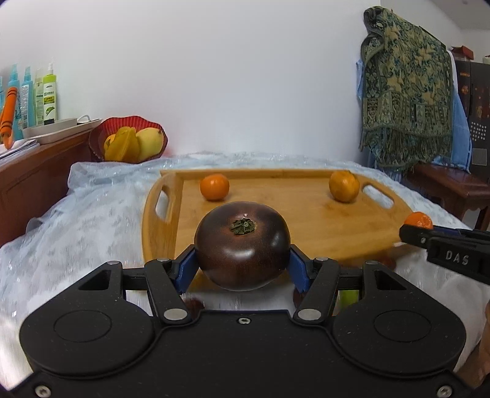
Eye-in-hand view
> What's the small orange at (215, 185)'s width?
roughly 0.042 meters
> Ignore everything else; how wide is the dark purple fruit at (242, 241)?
roughly 0.057 meters
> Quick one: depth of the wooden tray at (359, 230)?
roughly 0.272 meters
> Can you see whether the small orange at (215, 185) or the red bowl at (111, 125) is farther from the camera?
the red bowl
